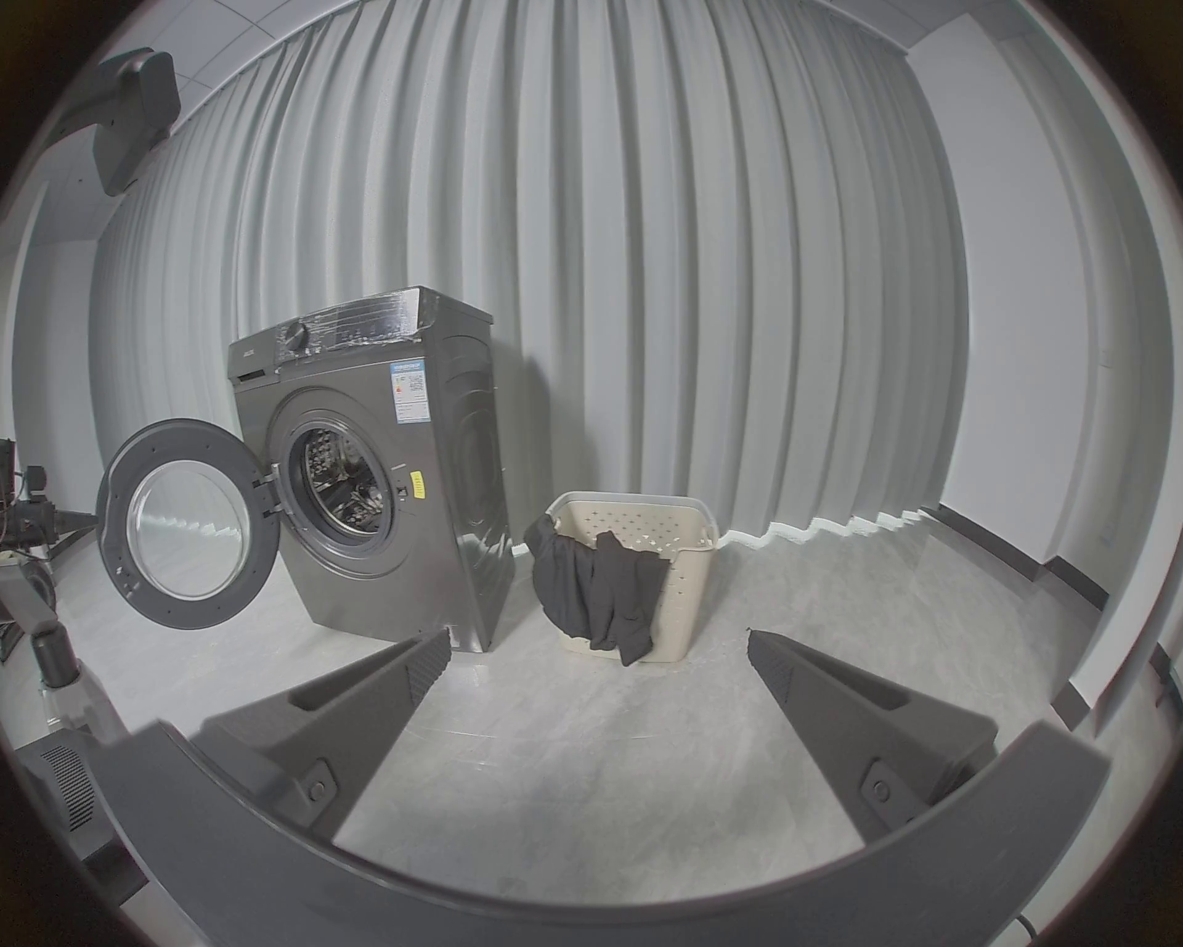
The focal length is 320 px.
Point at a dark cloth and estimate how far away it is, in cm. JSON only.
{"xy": [601, 593], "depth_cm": 60.7}
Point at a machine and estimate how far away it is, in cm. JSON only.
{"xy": [355, 415], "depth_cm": 53.9}
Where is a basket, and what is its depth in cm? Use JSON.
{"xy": [675, 528], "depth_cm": 84.1}
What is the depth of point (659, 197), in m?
0.836
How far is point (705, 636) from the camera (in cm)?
79.2
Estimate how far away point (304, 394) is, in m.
0.525
